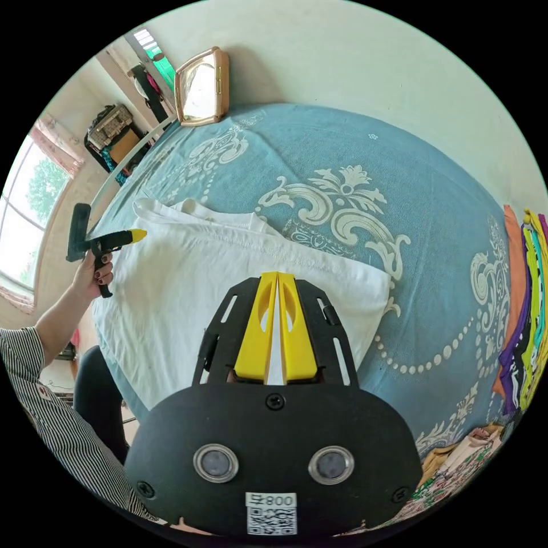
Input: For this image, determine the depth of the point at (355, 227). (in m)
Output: ~0.271 m
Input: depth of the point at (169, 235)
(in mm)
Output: ~372 mm
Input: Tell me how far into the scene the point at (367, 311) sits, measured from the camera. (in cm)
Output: ~22.7 cm
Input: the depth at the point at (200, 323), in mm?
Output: ~289 mm
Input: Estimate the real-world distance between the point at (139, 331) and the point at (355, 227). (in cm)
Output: ~57.4 cm
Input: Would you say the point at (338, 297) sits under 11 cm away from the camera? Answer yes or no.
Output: no
